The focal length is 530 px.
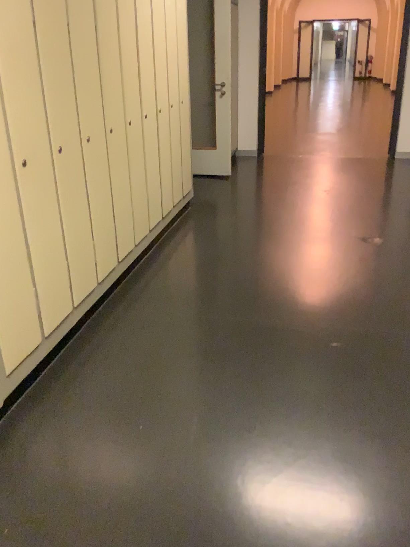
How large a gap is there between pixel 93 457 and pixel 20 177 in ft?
3.67

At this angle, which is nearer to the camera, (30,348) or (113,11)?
(30,348)

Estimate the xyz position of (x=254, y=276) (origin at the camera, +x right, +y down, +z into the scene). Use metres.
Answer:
(0.32, 0.02, 3.47)

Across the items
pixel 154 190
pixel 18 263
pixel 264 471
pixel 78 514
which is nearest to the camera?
pixel 78 514

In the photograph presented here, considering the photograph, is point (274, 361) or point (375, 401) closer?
point (375, 401)

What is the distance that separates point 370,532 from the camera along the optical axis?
1647 millimetres

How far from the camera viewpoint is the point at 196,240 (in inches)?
162

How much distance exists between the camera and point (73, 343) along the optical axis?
2731 mm

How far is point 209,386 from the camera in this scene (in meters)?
2.38

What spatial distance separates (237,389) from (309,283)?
3.96ft

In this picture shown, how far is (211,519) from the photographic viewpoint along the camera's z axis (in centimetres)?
171

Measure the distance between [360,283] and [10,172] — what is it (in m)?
2.20

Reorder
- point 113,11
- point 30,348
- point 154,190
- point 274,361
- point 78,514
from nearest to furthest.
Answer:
point 78,514, point 30,348, point 274,361, point 113,11, point 154,190

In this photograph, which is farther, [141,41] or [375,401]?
[141,41]

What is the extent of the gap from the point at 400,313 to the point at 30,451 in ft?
6.68

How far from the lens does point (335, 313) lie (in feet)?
9.77

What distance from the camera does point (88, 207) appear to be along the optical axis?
2809mm

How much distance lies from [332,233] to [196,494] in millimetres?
2823

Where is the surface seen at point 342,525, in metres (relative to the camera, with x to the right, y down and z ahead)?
(0.43, 0.79, 1.67)

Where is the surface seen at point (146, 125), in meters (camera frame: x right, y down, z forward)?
(-0.39, -1.00, 3.57)

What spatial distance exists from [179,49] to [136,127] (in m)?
1.31

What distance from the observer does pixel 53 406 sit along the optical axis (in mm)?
2258

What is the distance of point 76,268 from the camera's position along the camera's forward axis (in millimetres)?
2720
